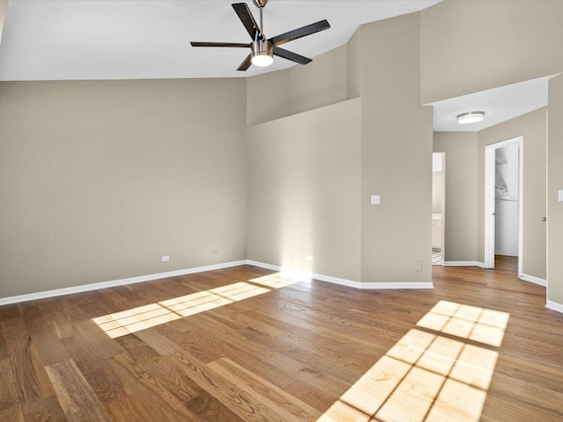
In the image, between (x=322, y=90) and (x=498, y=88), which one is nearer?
(x=498, y=88)

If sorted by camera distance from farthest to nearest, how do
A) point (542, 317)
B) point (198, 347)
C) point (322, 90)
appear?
point (322, 90), point (542, 317), point (198, 347)

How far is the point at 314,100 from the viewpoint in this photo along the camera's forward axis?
5.69 metres

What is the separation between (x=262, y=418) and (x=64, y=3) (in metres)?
3.53

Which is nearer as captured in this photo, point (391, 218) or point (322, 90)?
point (391, 218)

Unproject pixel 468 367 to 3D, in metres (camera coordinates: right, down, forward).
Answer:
(1.37, 1.15, 2.50)

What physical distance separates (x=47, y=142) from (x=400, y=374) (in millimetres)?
4751

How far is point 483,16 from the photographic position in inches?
159

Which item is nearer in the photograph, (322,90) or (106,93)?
(106,93)

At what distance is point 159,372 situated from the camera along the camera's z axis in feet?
7.80

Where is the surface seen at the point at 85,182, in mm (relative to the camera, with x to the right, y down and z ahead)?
(-2730, -400, 4525)

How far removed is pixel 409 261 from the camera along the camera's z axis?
472 cm

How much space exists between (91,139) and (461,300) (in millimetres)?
5324

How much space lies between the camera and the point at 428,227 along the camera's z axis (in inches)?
185

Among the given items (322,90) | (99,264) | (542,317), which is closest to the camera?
(542,317)

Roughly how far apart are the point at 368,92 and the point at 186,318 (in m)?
3.75

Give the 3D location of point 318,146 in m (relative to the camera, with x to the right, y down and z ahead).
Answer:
(0.57, -1.00, 5.21)

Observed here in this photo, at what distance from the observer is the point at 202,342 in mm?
2898

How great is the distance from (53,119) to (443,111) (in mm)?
5377

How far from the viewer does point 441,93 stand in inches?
174

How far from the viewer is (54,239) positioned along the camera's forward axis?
14.1 feet

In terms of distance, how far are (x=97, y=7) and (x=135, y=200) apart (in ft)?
8.95

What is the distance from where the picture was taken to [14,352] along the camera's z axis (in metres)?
2.69
